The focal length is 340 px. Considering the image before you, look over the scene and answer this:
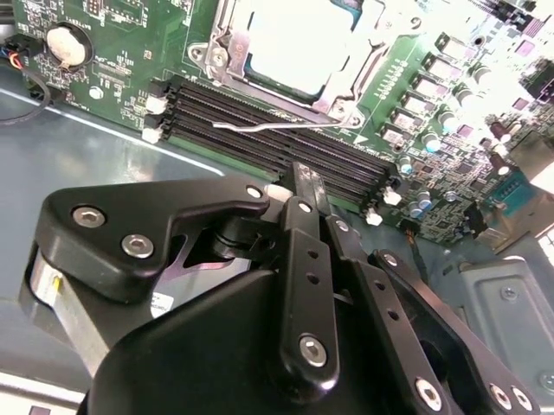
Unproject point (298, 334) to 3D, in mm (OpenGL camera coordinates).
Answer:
(4, -25, -66)

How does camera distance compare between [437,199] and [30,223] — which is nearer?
[30,223]

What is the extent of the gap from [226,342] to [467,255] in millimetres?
222

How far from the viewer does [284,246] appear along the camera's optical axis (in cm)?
9.6

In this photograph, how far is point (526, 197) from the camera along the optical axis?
0.203 meters

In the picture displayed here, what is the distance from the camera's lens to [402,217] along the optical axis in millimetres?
241

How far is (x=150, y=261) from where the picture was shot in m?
0.072

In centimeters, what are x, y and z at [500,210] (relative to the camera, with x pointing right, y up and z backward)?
(14.5, -0.4, -21.9)

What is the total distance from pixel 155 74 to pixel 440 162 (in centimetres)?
17.6

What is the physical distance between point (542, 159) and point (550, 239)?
0.045 meters

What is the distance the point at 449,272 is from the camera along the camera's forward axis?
0.686ft

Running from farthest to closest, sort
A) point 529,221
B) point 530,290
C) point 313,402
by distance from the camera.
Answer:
point 529,221, point 530,290, point 313,402

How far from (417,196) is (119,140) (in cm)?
19.3

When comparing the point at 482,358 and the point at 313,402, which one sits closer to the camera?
the point at 313,402

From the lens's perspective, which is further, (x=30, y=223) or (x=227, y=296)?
(x=30, y=223)

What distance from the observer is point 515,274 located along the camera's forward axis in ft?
0.603

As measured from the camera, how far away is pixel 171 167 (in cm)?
21.1

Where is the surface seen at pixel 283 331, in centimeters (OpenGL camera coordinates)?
(0.1, -2.5, -6.6)

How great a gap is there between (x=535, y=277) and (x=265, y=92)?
178 mm

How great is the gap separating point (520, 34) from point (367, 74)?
0.071 metres

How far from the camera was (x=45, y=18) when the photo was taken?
17.9 cm

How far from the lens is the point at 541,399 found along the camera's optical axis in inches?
5.59

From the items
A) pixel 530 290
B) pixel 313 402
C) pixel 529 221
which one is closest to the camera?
pixel 313 402
